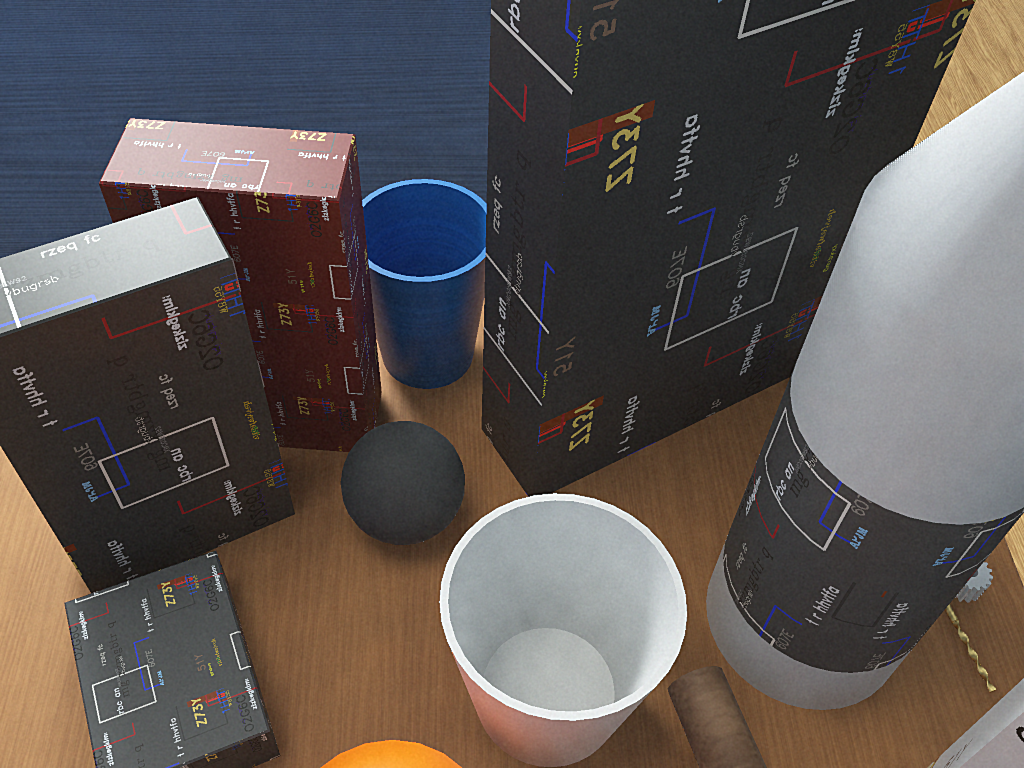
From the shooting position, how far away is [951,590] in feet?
1.193

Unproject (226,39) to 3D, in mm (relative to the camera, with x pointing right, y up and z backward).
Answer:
(-224, 270, -804)

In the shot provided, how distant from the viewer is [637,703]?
358 millimetres

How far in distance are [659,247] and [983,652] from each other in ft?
0.787

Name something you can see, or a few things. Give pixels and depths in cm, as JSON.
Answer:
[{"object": "cup", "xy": [560, 622], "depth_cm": 45.1}]

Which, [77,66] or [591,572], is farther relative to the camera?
[77,66]

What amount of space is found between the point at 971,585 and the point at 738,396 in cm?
14.3

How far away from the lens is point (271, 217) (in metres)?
0.392

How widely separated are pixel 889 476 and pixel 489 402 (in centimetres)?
22.6

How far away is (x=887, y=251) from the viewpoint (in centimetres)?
27.5

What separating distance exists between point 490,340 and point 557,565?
106 mm

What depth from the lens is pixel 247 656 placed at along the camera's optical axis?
415 millimetres

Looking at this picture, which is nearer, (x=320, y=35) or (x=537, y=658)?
(x=537, y=658)

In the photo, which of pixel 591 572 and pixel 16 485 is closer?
pixel 591 572

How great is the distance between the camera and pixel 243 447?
0.434m

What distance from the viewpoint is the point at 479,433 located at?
20.64 inches

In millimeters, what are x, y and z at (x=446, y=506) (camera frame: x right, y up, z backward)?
(-29, -54, -454)

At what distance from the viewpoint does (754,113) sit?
1.213ft
